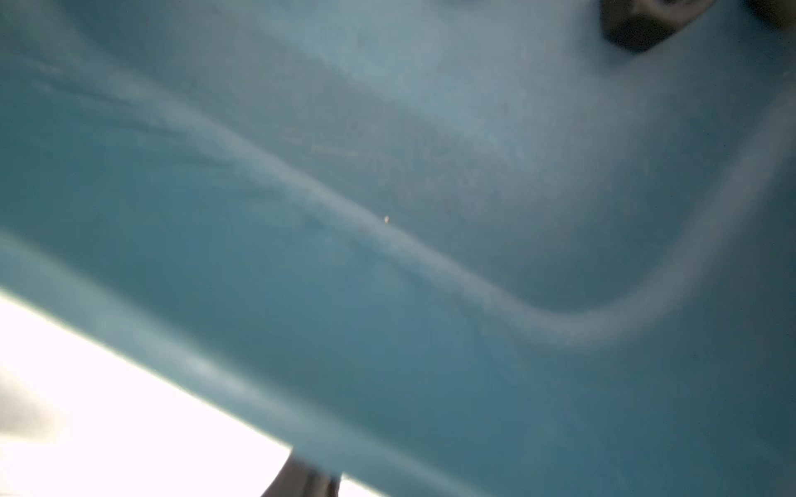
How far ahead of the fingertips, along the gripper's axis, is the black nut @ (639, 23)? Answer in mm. That'd be 25 mm.
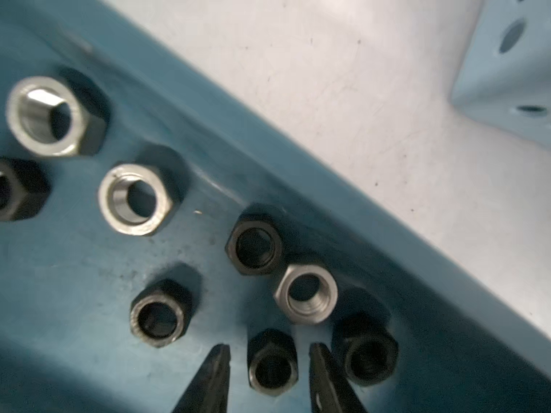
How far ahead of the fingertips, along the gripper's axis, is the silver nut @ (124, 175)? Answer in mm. That'd be 19 mm.
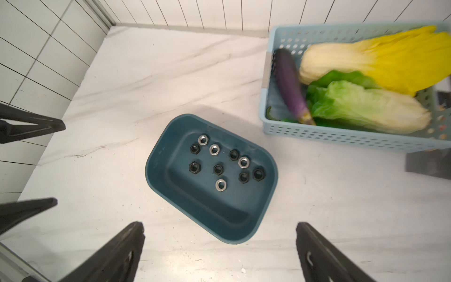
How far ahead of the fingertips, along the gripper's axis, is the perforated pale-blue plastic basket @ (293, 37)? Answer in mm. That'd be 335 mm.
